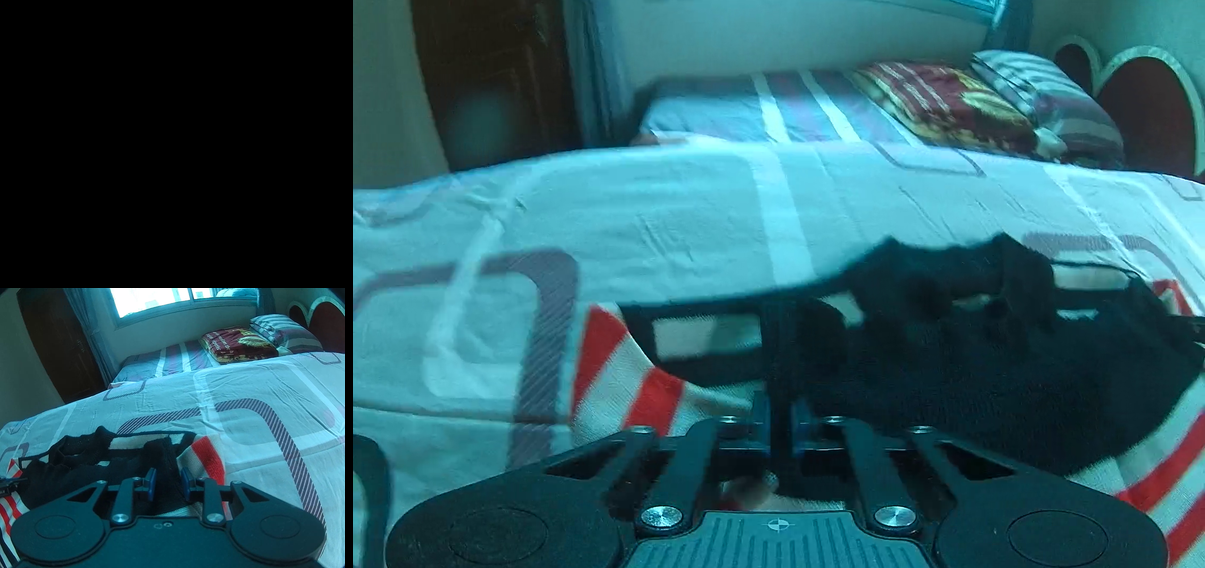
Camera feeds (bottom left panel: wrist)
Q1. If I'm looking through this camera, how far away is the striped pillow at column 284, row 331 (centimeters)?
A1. 76.7

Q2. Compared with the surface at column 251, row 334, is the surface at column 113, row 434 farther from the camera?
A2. Nope.

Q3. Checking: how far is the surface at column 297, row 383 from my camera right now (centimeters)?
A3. 23.0

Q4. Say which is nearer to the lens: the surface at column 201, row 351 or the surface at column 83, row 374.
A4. surface at column 201, row 351

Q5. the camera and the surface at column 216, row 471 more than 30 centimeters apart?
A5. Nope.

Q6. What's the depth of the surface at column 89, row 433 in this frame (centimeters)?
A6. 28.2

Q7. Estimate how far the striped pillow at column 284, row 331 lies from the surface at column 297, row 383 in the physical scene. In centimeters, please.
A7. 104.4

